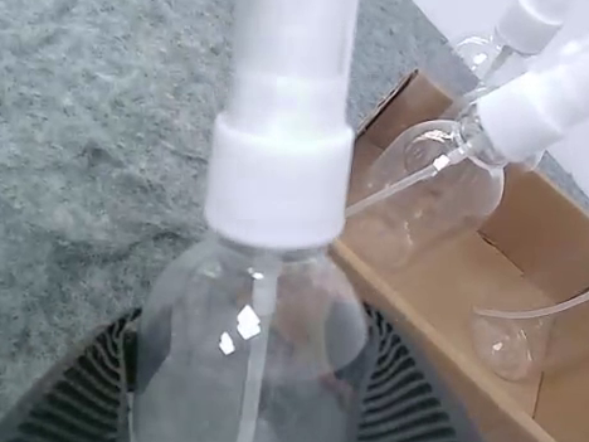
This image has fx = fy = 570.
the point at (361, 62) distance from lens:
36 cm
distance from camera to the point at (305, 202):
9 cm
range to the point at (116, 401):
10 cm
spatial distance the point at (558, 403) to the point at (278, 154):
22 cm
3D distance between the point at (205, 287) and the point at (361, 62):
29 cm
